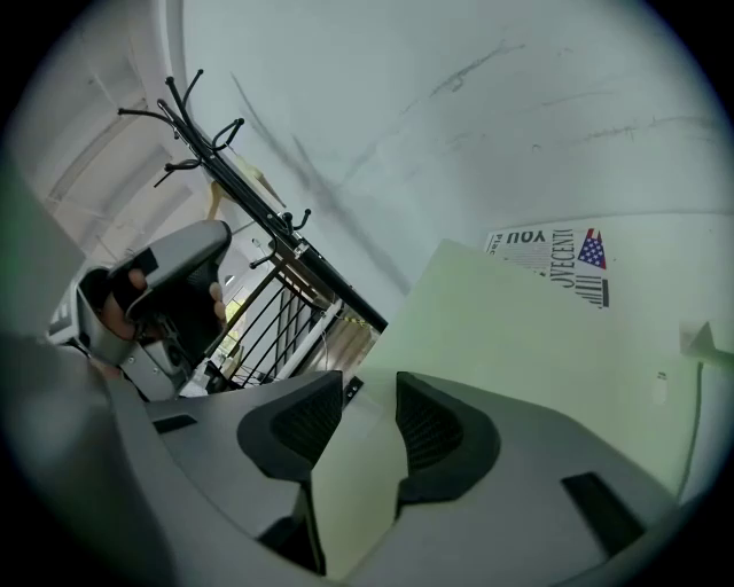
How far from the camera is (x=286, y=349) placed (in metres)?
2.71

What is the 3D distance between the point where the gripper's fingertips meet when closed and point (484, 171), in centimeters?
35.9

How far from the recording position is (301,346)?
8.756 feet

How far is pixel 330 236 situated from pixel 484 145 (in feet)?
2.23

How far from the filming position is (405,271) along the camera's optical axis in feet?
2.09

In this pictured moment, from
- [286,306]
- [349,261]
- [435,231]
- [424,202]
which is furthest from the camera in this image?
[286,306]

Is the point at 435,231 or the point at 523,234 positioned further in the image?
the point at 435,231

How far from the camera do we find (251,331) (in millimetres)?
2565

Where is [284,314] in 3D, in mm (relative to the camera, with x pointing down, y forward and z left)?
(443, 2851, 1453)

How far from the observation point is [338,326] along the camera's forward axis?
2632 mm

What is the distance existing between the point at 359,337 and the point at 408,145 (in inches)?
83.13

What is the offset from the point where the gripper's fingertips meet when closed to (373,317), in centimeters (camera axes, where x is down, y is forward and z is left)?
(4.6, 51.2, -2.5)

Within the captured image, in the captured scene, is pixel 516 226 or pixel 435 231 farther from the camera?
pixel 435 231

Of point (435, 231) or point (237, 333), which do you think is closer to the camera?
point (435, 231)

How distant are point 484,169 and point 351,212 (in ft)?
1.36

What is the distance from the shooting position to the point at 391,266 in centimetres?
66.9

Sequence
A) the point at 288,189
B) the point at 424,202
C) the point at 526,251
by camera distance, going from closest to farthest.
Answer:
the point at 526,251, the point at 424,202, the point at 288,189

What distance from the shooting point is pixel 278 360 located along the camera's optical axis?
2.68 meters

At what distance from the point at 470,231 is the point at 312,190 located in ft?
1.78

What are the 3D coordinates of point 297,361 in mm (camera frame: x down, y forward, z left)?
(1182, 2605, 1152)

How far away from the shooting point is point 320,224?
2.412 feet

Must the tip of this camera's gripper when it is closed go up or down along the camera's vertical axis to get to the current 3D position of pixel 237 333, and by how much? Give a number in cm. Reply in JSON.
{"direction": "down", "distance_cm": 65.6}

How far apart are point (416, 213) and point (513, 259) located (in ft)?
0.87

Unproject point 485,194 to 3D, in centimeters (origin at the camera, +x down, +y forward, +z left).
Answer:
(-17.9, 26.7, -22.1)

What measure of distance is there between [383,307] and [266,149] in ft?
3.31

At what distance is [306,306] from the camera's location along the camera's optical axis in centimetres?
301.2

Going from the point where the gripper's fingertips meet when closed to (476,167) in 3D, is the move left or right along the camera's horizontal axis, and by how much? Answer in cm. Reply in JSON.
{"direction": "right", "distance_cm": 19.8}
